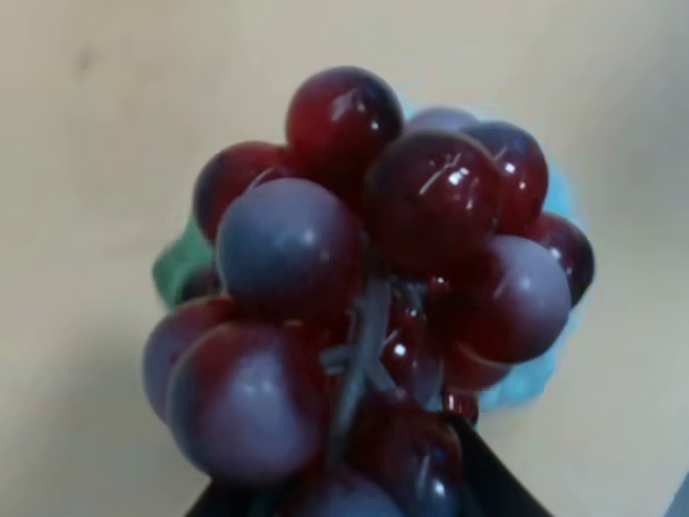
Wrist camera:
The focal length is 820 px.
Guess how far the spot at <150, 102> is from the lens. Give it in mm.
The spot at <150, 102> sits about 421 mm away.
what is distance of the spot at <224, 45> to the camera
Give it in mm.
Maybe 427 mm.
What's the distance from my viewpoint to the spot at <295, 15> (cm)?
Estimated at 43.0 cm.
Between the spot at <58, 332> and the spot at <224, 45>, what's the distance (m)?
0.166 m
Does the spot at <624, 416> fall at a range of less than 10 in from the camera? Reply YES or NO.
NO
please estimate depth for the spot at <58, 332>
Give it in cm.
Roughly 39.9 cm from the viewpoint.
